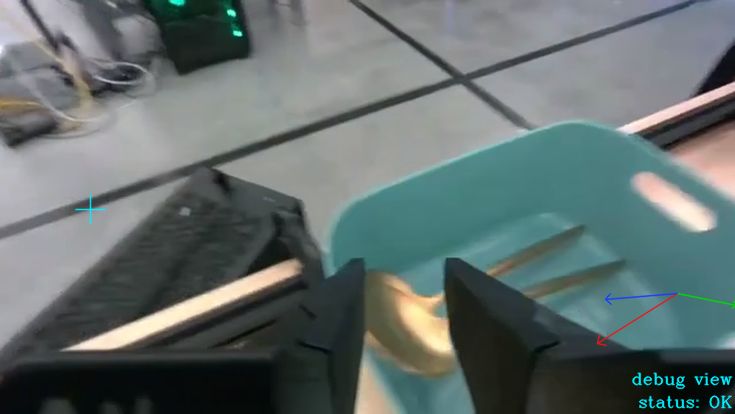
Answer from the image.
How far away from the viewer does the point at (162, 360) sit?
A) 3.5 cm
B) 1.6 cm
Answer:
A
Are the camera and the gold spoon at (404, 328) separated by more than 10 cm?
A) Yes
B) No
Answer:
A
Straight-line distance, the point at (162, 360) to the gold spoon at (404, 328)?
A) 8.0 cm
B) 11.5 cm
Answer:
B
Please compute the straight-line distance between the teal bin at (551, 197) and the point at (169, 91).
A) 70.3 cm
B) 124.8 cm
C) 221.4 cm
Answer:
C
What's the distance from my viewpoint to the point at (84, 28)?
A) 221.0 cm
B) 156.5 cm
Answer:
A
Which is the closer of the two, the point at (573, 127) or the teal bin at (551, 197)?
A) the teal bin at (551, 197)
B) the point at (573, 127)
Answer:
B
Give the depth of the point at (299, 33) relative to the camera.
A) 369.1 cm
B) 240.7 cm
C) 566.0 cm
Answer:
B
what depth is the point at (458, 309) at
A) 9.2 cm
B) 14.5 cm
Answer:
A
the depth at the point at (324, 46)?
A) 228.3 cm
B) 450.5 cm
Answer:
A
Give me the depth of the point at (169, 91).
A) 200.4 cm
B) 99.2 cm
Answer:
A
